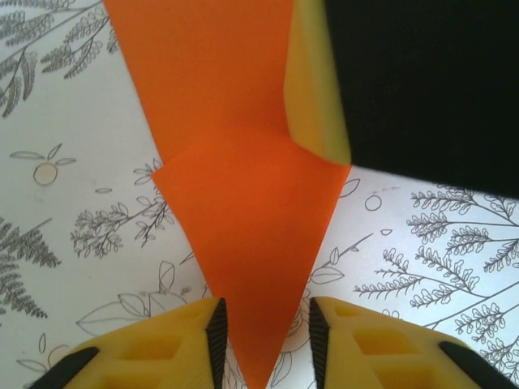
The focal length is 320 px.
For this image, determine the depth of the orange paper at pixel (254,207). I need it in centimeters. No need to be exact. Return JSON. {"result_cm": 11}
